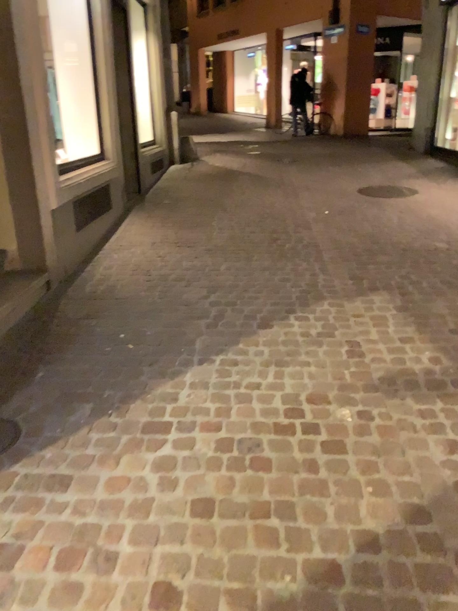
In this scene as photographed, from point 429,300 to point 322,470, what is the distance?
1.80 m

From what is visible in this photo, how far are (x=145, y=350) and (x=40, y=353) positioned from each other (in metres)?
0.56

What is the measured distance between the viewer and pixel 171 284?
142 inches

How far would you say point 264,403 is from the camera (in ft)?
7.51

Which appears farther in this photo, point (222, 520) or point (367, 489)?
point (367, 489)

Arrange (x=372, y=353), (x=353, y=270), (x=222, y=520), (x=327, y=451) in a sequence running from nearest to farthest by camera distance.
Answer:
1. (x=222, y=520)
2. (x=327, y=451)
3. (x=372, y=353)
4. (x=353, y=270)

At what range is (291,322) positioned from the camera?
304 centimetres

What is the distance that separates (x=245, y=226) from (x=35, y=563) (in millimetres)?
3835

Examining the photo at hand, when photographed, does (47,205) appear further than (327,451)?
Yes

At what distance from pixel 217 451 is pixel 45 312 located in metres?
1.70

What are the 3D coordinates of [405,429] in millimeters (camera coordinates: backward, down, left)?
(-2094, 544, -739)

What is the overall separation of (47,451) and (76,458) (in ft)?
0.44

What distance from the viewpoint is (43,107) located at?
3312mm

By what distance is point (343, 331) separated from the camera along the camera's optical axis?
2912 mm

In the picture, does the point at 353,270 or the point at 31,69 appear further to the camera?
the point at 353,270

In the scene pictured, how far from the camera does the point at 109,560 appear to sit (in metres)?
1.54

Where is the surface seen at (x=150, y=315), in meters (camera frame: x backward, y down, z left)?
(-3.15, 0.10, 0.49)

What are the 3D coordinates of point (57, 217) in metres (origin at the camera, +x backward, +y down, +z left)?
(-3.56, -0.58, 1.21)

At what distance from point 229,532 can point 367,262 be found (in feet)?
9.18

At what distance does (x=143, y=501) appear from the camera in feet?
5.78

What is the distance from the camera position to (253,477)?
6.08 ft

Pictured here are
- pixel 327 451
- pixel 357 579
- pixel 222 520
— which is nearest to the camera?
pixel 357 579

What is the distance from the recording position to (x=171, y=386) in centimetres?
242
